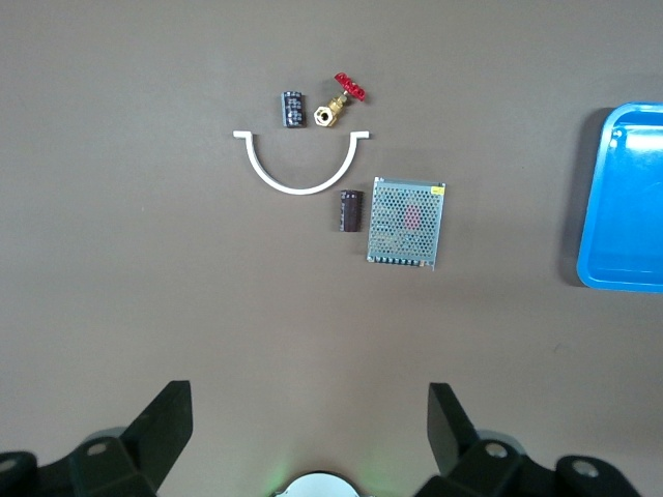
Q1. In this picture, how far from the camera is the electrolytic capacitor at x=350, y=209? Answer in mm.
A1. 600

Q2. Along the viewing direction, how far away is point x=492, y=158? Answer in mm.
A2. 592

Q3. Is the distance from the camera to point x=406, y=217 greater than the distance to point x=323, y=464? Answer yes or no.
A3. no

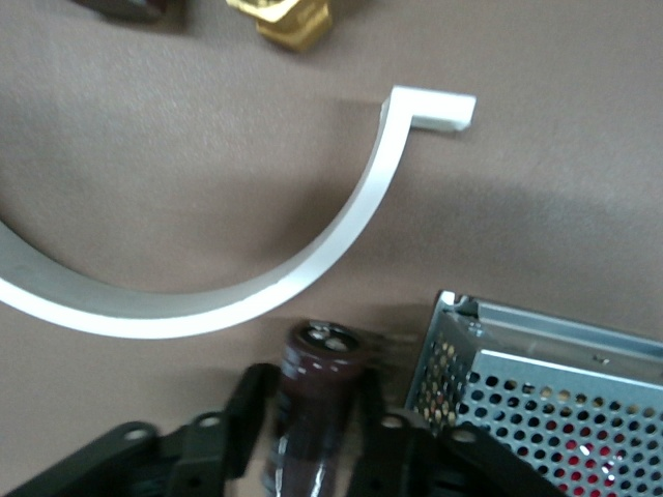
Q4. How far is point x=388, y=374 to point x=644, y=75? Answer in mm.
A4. 144

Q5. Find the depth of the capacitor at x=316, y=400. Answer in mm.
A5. 133

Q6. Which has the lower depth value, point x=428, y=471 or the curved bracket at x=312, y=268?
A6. point x=428, y=471

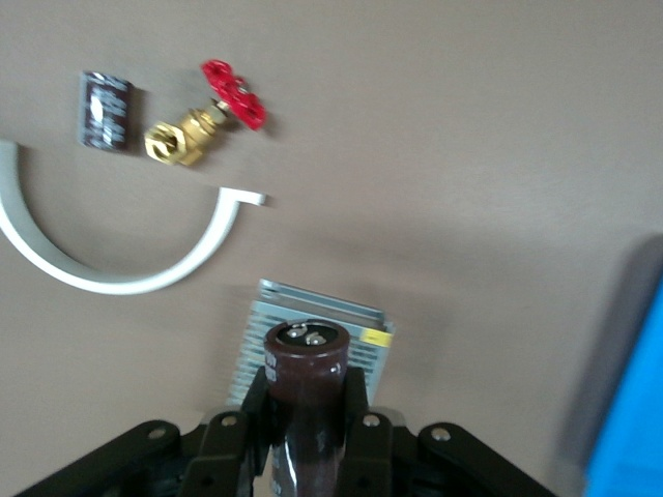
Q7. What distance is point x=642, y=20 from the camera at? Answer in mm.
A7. 300

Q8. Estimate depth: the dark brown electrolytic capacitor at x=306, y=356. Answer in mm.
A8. 127

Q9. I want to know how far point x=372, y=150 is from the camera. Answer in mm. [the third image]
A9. 300

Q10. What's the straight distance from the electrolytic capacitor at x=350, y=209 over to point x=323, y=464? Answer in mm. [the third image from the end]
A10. 462

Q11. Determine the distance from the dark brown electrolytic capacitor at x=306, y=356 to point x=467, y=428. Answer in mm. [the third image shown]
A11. 282

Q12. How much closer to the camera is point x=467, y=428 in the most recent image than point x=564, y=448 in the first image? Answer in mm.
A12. 334

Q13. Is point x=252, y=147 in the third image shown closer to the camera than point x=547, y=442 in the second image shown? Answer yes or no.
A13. no

